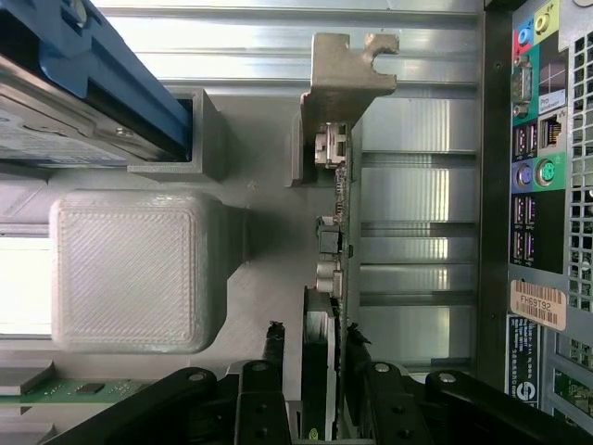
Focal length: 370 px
Prompt: Tell me by how much the spot at pixel x=25, y=381 is farther from the camera than the spot at pixel x=82, y=67.
1: 4.6 cm
2: 9.9 cm
3: 21.0 cm
Response: 2

Prompt: Does the spot at pixel x=260, y=327 appear deeper in the image than the spot at pixel x=119, y=232?
1: No
2: Yes
Response: 2

Prompt: The spot at pixel x=195, y=282 is how far from the camera?
1: 3.9 cm
2: 6.1 cm
Response: 2

Prompt: distance from camera to the spot at pixel x=212, y=123?
1: 10.1 cm
2: 17.6 cm
Response: 2

Prompt: Estimate how far from the lens the spot at pixel x=19, y=232 is.
1: 18.5 cm
2: 29.1 cm
Response: 1

